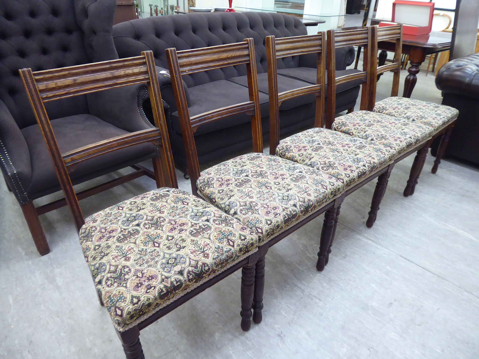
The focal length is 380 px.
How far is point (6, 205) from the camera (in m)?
2.271
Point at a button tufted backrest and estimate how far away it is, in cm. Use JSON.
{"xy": [206, 36], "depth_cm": 298.5}
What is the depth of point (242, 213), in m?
1.394
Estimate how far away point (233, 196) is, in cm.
146.9
